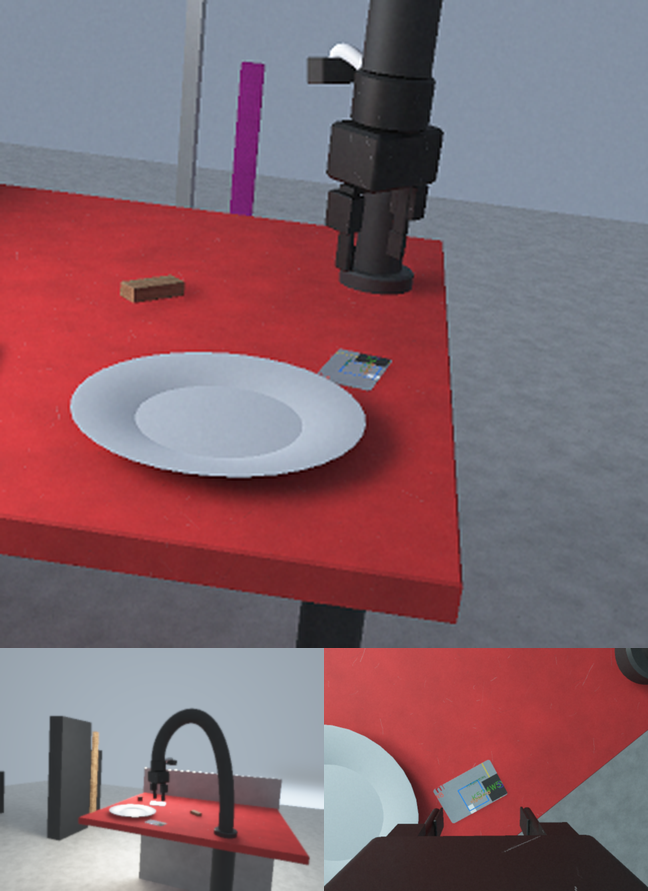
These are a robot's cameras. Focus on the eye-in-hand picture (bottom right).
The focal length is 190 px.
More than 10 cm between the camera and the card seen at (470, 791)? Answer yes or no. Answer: yes
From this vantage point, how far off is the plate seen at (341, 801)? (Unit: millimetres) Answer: 238 mm
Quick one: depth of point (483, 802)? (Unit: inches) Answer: 10.1 in
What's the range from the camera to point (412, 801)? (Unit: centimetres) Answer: 23.4 cm
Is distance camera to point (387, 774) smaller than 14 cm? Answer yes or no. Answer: no
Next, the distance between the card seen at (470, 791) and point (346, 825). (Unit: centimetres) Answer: 17.0 cm
